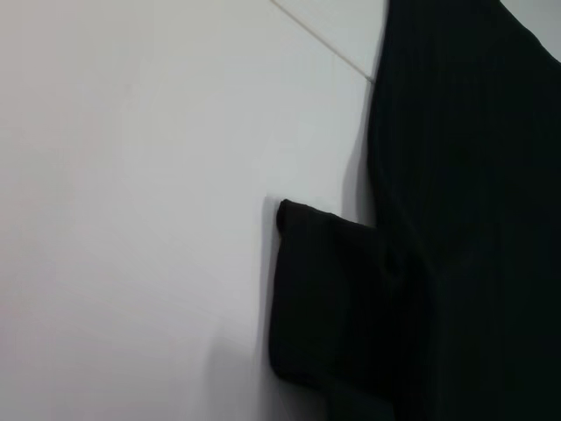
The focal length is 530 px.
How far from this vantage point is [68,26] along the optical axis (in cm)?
23.2

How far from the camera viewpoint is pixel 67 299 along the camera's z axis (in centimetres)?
18.3

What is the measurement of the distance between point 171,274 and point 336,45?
0.726 feet

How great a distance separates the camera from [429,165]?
0.370m

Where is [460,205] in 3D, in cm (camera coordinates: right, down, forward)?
(12.7, -0.5, 36.7)

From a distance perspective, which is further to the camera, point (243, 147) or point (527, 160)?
point (527, 160)

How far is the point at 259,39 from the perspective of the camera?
312mm

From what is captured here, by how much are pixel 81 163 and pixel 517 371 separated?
0.276m

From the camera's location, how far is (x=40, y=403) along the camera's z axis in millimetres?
165

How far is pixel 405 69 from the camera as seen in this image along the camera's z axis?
0.408 metres

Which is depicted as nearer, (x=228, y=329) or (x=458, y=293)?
(x=228, y=329)

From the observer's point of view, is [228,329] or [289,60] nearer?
[228,329]

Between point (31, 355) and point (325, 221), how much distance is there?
0.150 meters

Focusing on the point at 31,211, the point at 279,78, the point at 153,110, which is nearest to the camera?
the point at 31,211

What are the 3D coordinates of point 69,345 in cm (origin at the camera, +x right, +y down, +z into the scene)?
(-6.8, 4.4, 17.8)

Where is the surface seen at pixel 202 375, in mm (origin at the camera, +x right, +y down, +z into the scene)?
(-27, 61, 202)

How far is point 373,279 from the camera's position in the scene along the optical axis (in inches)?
10.46

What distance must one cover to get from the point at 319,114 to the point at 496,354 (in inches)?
6.98

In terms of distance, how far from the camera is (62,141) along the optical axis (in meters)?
0.207

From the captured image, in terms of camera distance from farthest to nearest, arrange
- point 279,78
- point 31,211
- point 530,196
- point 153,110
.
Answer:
point 530,196, point 279,78, point 153,110, point 31,211

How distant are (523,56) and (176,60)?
1.462 ft

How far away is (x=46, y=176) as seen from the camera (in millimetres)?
197

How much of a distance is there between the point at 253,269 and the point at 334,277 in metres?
0.047
